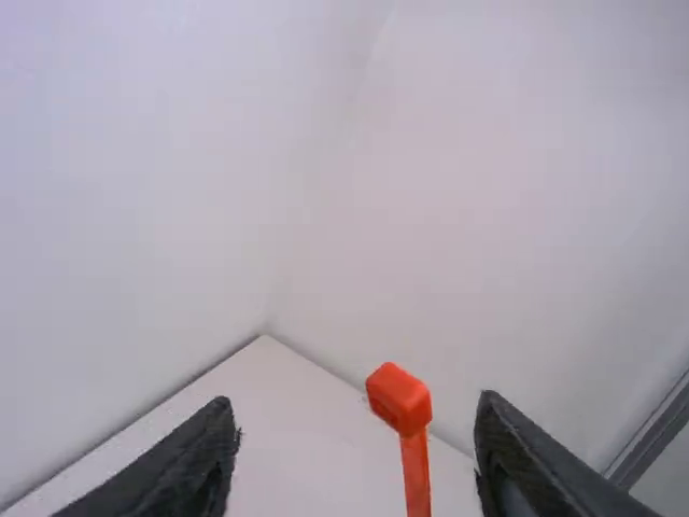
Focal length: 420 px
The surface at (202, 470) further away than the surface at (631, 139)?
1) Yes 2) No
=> 2)
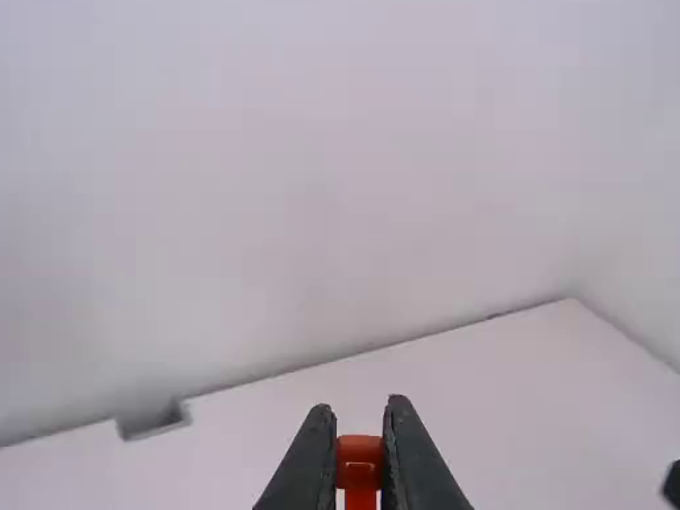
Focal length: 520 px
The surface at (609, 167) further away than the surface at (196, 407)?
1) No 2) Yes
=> 2)
